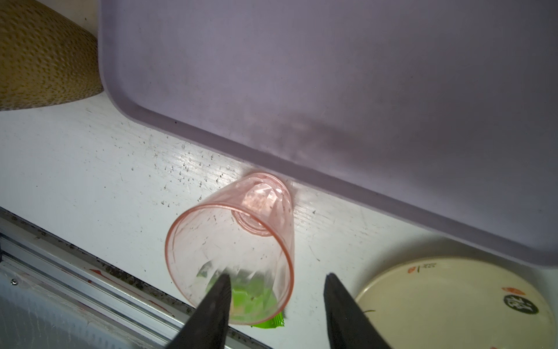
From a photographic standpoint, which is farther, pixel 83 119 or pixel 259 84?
pixel 83 119

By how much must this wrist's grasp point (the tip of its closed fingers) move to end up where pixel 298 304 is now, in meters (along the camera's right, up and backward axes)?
(0.022, -0.080, -0.111)

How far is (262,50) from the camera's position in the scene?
0.14 meters

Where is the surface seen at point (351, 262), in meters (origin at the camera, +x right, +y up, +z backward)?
(0.067, -0.078, -0.179)

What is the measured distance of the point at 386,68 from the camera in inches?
5.09

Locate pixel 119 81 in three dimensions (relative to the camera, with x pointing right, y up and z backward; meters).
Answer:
(-0.133, 0.070, -0.163)

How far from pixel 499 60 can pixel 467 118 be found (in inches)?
1.30

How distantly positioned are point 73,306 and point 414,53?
0.47 metres

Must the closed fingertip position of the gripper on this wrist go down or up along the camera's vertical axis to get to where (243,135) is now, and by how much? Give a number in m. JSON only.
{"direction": "up", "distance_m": 0.078}

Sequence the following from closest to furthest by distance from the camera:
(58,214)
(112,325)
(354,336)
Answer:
1. (354,336)
2. (58,214)
3. (112,325)

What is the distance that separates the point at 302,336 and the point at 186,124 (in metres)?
0.24

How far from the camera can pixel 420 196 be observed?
0.488 ft

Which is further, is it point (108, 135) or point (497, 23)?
point (108, 135)

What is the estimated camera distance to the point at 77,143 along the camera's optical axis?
0.643 feet

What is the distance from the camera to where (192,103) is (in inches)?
6.23

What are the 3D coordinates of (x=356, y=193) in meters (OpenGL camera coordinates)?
(0.062, -0.016, -0.155)

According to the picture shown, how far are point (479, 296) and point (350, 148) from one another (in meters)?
0.16

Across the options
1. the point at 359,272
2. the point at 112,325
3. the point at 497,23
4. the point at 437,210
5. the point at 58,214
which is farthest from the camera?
the point at 112,325

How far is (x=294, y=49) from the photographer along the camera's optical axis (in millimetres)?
135

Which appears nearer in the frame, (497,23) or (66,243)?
(497,23)

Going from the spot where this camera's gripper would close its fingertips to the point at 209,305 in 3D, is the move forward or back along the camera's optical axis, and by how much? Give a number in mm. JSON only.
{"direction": "back", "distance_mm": 22}

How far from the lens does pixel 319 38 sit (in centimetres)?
13.1

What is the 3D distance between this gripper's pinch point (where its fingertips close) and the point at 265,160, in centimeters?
8.8

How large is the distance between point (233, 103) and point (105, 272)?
0.900 ft

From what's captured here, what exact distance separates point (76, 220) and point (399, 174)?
34.1cm

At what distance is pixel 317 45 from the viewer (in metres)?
0.13

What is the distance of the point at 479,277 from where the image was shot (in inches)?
6.05
